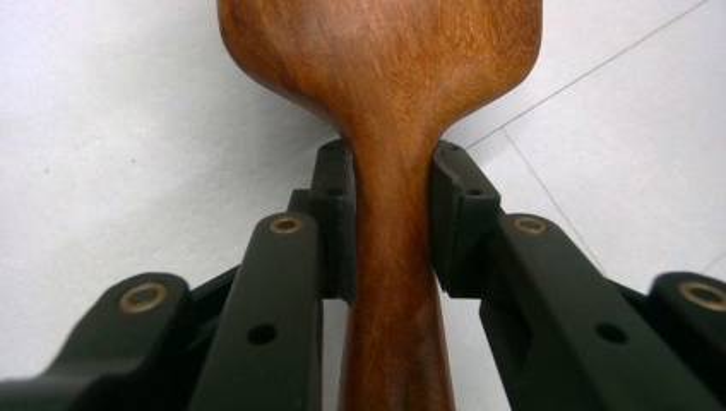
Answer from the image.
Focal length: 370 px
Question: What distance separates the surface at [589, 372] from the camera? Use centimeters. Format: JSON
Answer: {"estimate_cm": 4.6}

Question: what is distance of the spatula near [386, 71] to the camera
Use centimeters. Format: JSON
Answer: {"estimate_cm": 9.2}

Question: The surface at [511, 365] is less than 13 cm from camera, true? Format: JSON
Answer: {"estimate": true}

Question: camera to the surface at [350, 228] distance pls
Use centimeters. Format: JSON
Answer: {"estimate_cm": 8.3}

